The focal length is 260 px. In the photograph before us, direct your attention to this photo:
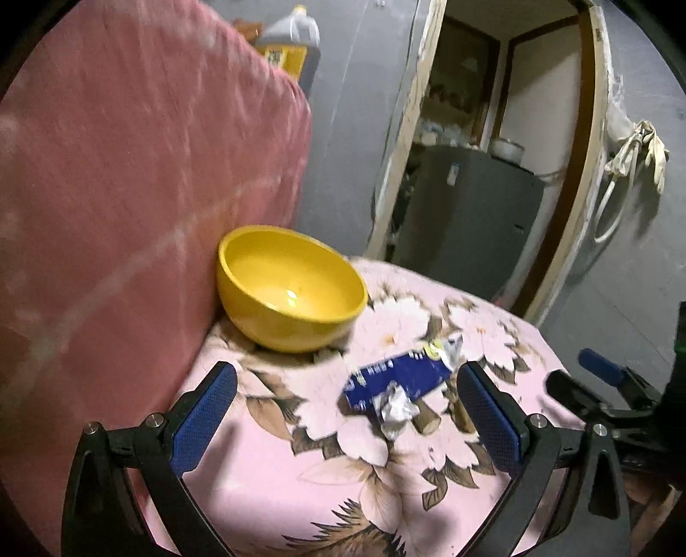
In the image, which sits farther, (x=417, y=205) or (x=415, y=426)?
(x=417, y=205)

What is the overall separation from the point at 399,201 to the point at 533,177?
810 millimetres

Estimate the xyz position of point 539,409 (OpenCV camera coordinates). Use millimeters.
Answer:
(209, 130, 202)

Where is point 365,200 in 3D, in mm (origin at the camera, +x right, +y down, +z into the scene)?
(50, -215, 616)

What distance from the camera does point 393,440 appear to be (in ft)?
0.540

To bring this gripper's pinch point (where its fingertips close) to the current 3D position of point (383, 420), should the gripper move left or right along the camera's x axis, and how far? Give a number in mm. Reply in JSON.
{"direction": "right", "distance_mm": 26}

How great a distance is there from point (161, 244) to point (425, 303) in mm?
278

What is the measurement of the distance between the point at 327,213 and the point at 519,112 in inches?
60.73

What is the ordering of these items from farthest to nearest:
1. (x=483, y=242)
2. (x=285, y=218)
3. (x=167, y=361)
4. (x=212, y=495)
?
(x=483, y=242)
(x=285, y=218)
(x=167, y=361)
(x=212, y=495)

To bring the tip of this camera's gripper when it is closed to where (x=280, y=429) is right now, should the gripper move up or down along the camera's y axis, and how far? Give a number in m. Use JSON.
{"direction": "down", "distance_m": 0.057}

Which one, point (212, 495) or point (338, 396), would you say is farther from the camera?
point (338, 396)

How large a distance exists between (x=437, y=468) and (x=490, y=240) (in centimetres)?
114.0

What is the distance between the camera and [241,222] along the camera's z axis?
0.777ft

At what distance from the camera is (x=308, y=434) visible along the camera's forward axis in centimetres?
15.4

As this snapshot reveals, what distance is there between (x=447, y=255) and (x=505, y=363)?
0.901m

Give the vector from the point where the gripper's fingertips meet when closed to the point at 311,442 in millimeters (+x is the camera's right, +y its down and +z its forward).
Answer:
(-21, 65, 18)

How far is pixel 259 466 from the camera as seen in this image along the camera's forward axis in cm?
12.3

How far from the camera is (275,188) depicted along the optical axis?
300 mm

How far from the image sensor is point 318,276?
285mm

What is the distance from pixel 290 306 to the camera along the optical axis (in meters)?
0.271

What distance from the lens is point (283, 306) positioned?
0.267 metres

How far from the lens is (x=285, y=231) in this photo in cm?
27.2

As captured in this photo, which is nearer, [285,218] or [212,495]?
[212,495]

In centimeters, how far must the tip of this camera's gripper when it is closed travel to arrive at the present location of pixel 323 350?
10.9

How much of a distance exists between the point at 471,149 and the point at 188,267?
42.27 inches

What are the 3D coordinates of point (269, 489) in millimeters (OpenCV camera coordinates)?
(-42, 113, 112)

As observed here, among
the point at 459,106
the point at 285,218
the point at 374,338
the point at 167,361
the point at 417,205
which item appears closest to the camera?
the point at 167,361
